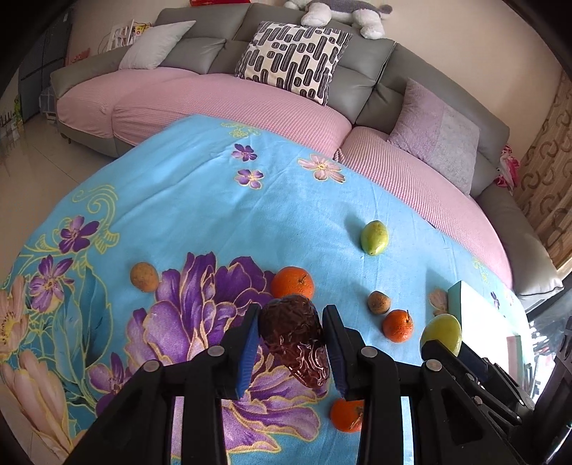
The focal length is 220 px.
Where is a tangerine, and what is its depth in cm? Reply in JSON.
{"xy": [292, 280], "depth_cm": 18.1}
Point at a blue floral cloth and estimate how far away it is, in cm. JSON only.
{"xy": [221, 204], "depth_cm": 23.6}
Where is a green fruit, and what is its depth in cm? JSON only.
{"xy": [443, 328], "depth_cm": 13.0}
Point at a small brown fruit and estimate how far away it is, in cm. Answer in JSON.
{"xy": [143, 275], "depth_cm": 14.6}
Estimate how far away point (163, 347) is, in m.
0.137
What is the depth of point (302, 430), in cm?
13.0
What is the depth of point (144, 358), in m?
0.126
